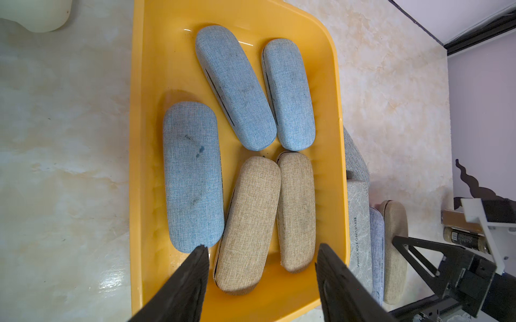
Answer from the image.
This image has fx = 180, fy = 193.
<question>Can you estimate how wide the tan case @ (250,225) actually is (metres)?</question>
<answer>0.059 m</answer>
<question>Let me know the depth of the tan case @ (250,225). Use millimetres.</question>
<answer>Estimated at 214 mm.</answer>
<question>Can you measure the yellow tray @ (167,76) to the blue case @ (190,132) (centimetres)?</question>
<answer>approx 8.3 cm</answer>
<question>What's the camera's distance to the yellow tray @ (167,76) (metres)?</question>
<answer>Around 0.223 m.</answer>
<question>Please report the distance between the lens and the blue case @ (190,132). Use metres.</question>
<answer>Maybe 0.195 m.</answer>
